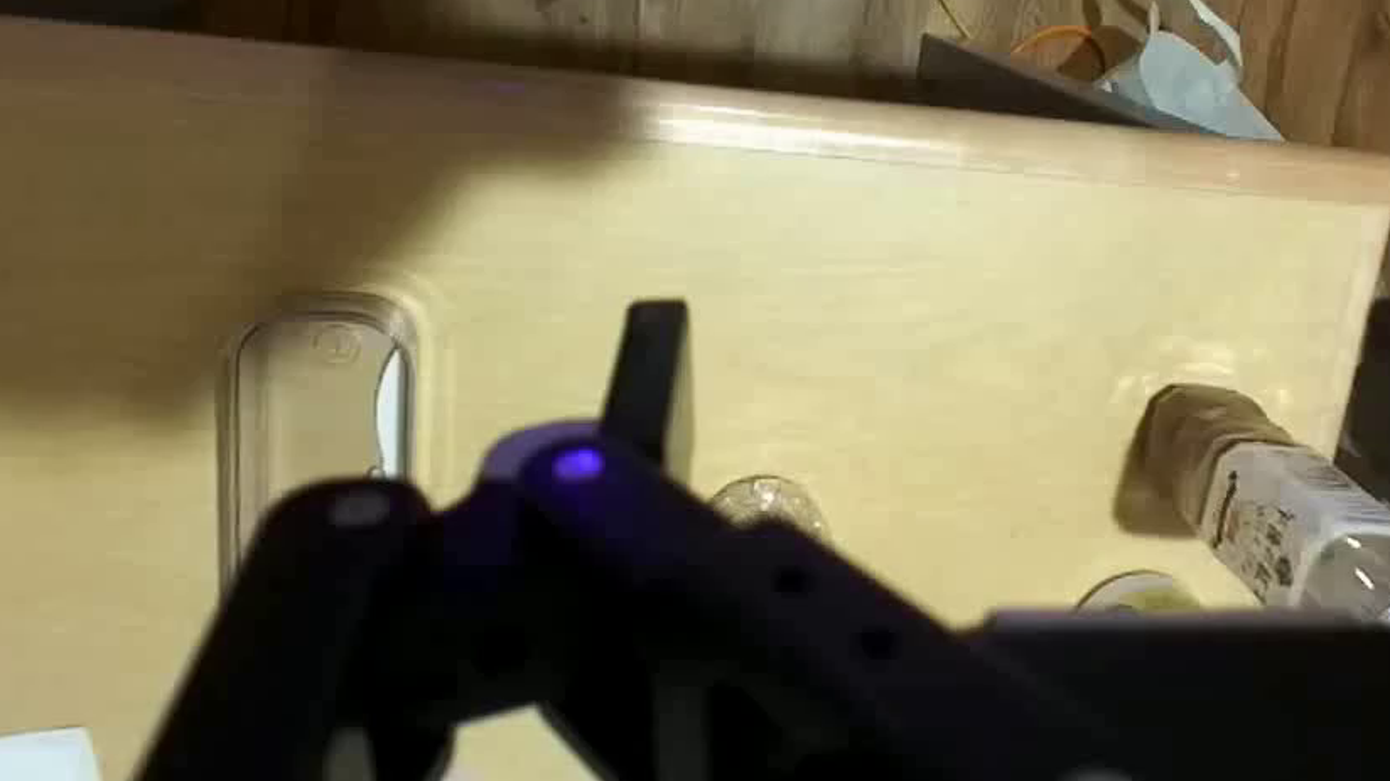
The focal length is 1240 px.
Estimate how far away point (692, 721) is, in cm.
9.7
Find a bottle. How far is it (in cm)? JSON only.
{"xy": [1308, 537], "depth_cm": 52.3}
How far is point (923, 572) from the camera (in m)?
0.679
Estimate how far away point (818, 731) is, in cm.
8.1
